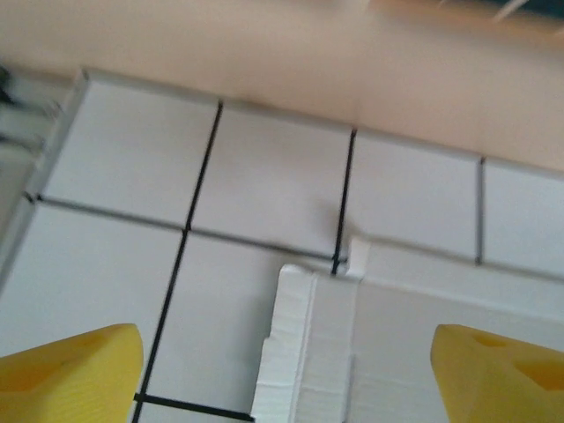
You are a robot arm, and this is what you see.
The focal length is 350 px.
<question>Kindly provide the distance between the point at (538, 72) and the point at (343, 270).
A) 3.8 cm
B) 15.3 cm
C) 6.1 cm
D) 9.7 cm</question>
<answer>B</answer>
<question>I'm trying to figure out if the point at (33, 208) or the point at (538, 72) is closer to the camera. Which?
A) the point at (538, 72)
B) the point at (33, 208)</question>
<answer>A</answer>
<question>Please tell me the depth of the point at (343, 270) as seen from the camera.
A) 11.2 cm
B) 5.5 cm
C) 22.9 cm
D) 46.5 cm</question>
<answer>C</answer>
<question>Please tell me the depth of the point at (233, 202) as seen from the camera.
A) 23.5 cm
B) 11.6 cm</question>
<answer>A</answer>
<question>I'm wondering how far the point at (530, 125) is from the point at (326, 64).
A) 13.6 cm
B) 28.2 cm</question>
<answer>A</answer>
